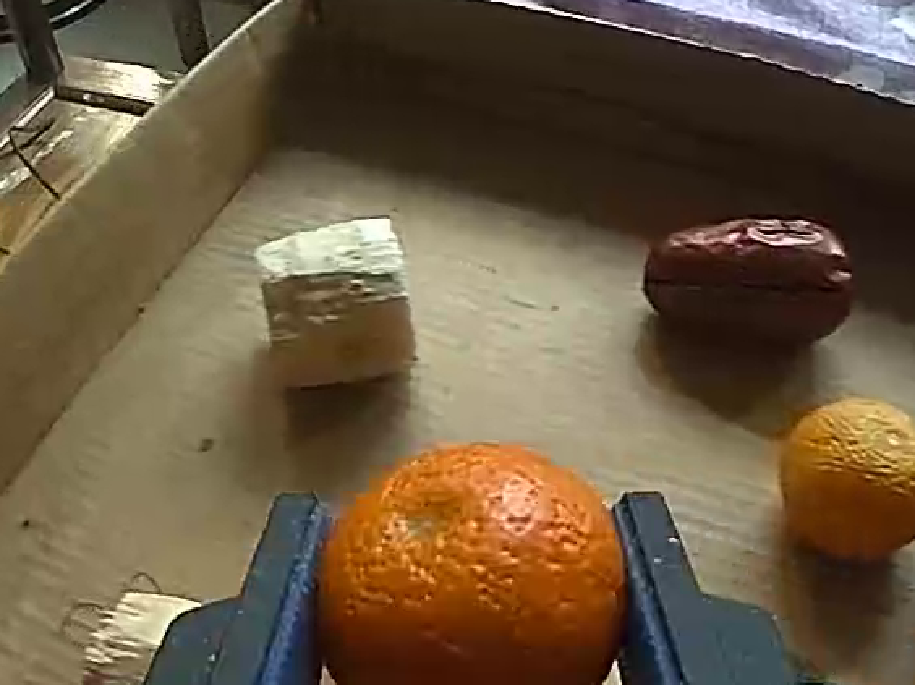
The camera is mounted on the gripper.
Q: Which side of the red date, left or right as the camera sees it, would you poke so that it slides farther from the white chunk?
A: left
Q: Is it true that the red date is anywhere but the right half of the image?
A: no
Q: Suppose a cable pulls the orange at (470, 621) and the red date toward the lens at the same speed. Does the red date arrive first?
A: no
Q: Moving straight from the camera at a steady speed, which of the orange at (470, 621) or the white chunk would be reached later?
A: the white chunk
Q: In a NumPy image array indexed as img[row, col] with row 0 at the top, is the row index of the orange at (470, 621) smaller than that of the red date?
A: no
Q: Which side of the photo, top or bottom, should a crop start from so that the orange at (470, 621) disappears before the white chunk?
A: bottom
